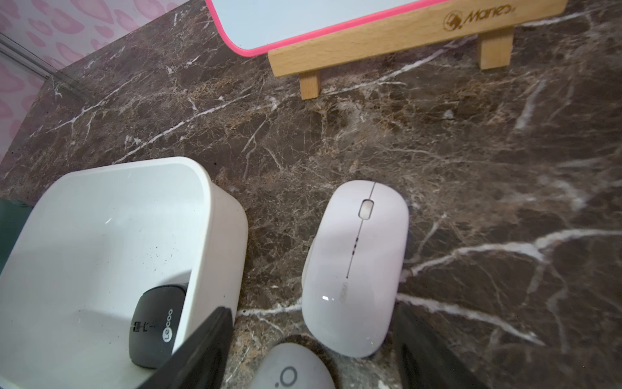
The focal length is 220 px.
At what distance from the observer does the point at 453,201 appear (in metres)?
0.156

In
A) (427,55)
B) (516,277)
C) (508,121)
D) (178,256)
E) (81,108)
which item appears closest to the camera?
(516,277)

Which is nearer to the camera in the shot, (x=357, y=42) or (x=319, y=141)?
(x=357, y=42)

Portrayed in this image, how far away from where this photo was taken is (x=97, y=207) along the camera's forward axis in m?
0.260

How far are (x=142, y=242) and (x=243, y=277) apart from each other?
145 millimetres

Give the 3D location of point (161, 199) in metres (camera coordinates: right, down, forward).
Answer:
(-0.163, 0.004, 0.240)

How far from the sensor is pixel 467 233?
147 millimetres

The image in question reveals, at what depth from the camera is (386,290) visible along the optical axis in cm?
13.0

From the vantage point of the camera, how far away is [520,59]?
0.171m

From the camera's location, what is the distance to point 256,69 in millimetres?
282

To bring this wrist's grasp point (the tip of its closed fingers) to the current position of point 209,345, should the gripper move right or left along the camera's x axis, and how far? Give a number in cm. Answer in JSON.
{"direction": "left", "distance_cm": 3.6}

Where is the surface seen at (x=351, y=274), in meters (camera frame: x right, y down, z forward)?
(0.027, 0.045, 0.134)

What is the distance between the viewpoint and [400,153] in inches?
7.11

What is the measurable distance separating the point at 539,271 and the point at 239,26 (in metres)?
0.276

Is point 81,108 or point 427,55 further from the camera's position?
point 81,108

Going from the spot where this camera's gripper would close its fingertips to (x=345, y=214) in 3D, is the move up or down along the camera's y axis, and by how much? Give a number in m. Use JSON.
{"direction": "up", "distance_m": 0.038}

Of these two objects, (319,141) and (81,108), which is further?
(81,108)

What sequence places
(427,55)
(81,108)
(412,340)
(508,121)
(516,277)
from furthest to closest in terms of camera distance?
(81,108) → (427,55) → (508,121) → (516,277) → (412,340)

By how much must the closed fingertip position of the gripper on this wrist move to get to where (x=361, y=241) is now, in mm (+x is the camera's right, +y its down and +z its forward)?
(33, -23, 45)

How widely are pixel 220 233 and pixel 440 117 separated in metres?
0.192

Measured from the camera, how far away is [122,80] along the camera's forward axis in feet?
1.366

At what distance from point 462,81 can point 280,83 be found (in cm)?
18.2

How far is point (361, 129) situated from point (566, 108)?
139mm

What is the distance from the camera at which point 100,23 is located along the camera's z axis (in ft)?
1.656

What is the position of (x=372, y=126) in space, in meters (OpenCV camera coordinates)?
(0.058, -0.058, 0.198)

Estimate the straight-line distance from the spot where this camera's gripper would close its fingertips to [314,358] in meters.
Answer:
0.072

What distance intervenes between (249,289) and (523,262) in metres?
0.196
